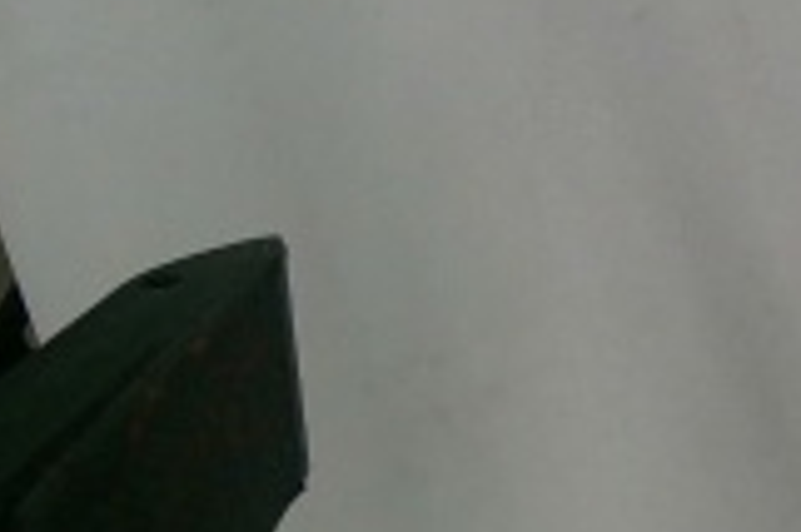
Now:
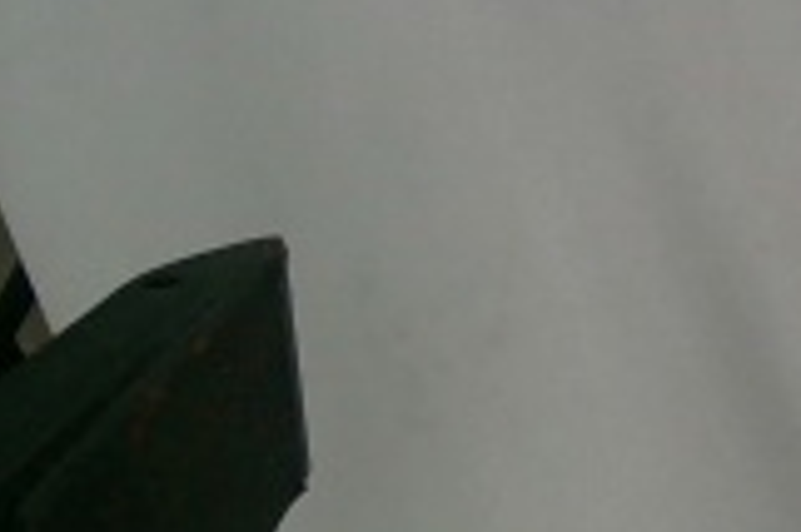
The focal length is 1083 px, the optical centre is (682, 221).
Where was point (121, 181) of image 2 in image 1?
[124, 213]
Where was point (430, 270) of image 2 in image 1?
[432, 318]
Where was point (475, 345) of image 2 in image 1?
[474, 396]
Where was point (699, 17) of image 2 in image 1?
[717, 71]
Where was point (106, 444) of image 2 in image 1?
on the gripper
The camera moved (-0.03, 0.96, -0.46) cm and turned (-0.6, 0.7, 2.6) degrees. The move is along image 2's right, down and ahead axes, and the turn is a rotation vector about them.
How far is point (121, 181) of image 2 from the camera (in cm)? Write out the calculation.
In image 1: (124, 213)
Lens distortion: small
Without the rotation = (124, 213) rotated by (0.6, -0.7, -2.6) degrees = (107, 227)
Disparity in y = 227 − 181 = 46 px
Pixels from centre = 227 − 221 = 6 px
Depth = (focal length × move down − pixels from centre × move ahead) / disparity = (1083 × 0.96 − 6 × (-0.46)) / 46 = (1039.68 − (-2.76)) / 46 = 1042.44 / 46 = 22.7 cm
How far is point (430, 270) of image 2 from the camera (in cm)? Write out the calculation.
In image 1: (432, 318)
Lens distortion: small
Without the rotation = (432, 318) rotated by (0.6, -0.7, -2.6) degrees = (423, 318)
Disparity in y = 318 − 270 = 48 px
Pixels from centre = 318 − 221 = 97 px
Depth = (focal length × move down − pixels from centre × move ahead) / disparity = (1083 × 0.96 − 97 × (-0.46)) / 48 = (1039.68 − (-44.62)) / 48 = 1084.3 / 48 = 22.6 cm
